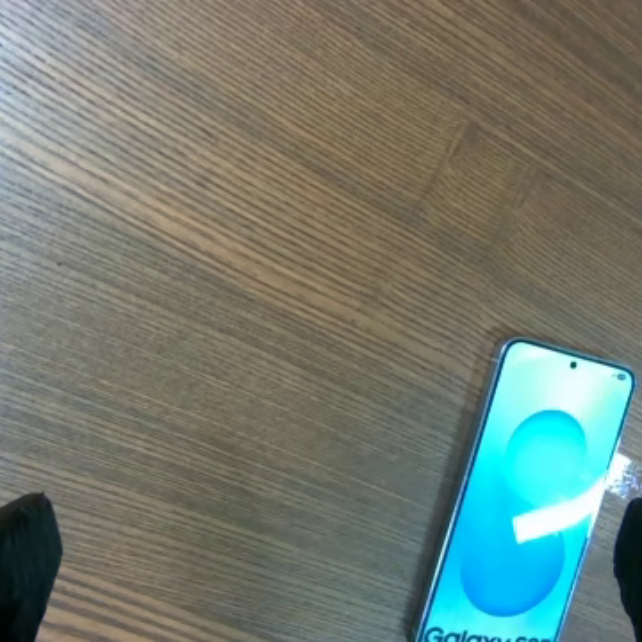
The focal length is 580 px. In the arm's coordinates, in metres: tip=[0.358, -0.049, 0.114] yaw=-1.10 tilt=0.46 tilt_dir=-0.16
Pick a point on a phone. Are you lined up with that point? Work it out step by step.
Phone: at (530, 496)
Going straight down, the gripper lands at: (248, 380)
Gap right in the picture ~ 0.120 m
Gap up in the picture ~ -0.055 m
Picture right, in the arm's axes = (cos(yaw), sin(yaw)) = (cos(-1.10), sin(-1.10)) = (0.454, -0.891)
Picture up, in the arm's axes = (-sin(yaw), cos(yaw)) = (0.891, 0.454)
Move = gap right * picture right + gap up * picture up = 0.120 * (0.454, -0.891) + (-0.055) * (0.891, 0.454) = (0.005, -0.132) m
Goal = tip + move = (0.358, -0.049) + (0.005, -0.132) = (0.363, -0.181) m
Distance to move = sqrt(0.005**2 + (-0.132)**2) = 0.132 m
Lined up (within 0.02 m)? 0.132 >= 0.02, so no
